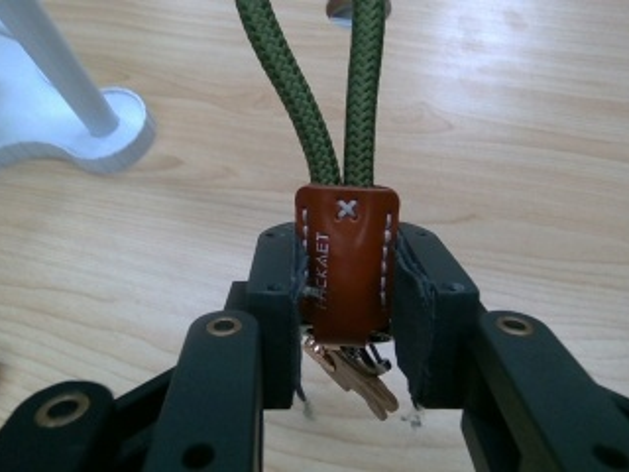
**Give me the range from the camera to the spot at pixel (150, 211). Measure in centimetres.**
Maybe 26 centimetres.

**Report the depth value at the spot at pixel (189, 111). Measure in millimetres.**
Its depth is about 289 millimetres.

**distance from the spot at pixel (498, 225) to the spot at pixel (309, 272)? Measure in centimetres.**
Straight line: 18 centimetres.

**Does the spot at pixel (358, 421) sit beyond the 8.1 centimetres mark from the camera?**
Yes.

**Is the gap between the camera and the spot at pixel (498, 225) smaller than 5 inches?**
No.

